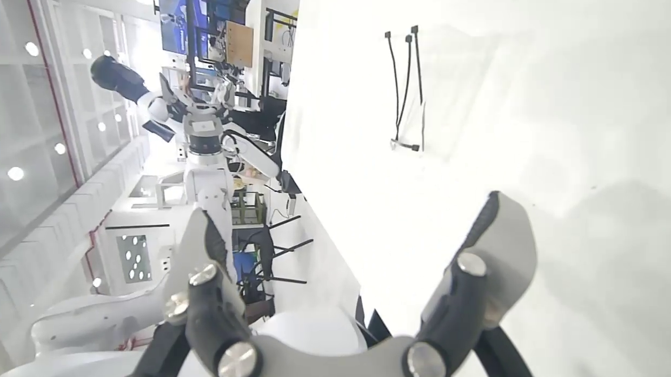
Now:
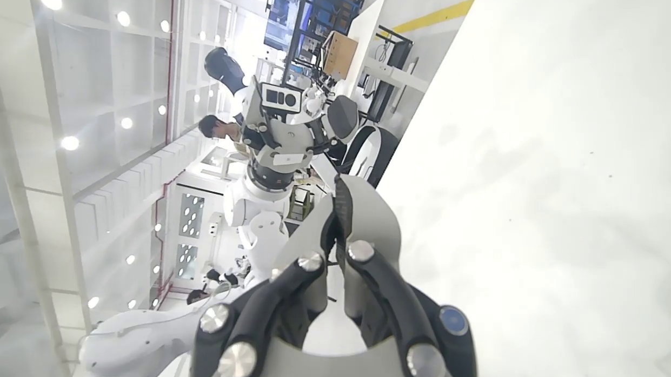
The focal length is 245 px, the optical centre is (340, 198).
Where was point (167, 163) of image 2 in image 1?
[86, 208]
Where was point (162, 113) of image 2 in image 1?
[61, 153]
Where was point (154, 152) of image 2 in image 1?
[65, 199]
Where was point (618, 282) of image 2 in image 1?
[374, 116]
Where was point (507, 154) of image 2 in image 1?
[332, 71]
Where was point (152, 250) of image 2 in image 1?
hidden
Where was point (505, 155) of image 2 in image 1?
[332, 72]
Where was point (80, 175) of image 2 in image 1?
out of view
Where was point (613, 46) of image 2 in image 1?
out of view
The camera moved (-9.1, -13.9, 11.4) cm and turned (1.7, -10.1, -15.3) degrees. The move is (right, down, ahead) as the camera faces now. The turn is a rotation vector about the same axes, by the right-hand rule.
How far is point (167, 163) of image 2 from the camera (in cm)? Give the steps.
Match in image 1: (86, 208)
Lens distortion: too large to triangulate
Estimated depth: about 487.0 cm
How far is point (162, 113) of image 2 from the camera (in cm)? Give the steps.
Match in image 1: (61, 153)
Lens distortion: too large to triangulate
Estimated depth: about 488.3 cm
